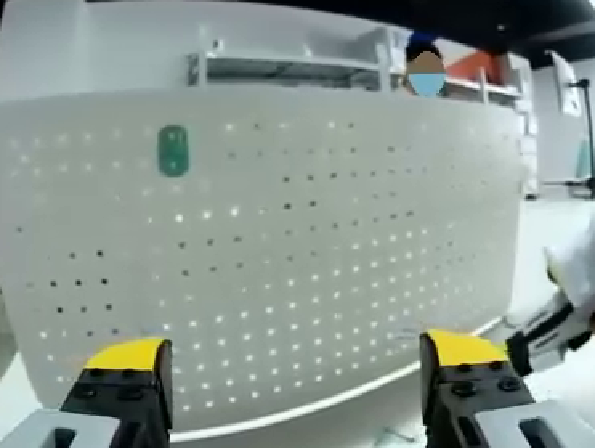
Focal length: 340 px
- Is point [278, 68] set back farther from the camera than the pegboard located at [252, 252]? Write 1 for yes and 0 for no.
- 1
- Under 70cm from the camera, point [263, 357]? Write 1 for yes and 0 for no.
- 1
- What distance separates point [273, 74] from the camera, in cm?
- 256.0cm
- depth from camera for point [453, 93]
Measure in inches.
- 129.8in
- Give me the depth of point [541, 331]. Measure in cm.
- 26.2cm
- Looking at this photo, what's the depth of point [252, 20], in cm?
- 258.9cm
